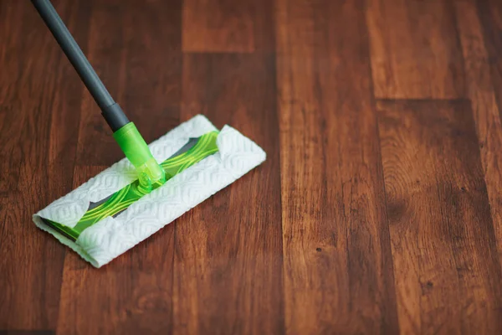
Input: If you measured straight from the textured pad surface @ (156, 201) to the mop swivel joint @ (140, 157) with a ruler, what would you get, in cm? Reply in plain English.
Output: About 5.3 centimetres.
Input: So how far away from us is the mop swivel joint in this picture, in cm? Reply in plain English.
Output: Depth: 116.1 centimetres.
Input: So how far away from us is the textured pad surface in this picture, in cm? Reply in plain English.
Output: 116.1 centimetres or so.
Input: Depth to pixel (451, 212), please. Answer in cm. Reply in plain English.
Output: Looks like 121.3 centimetres.
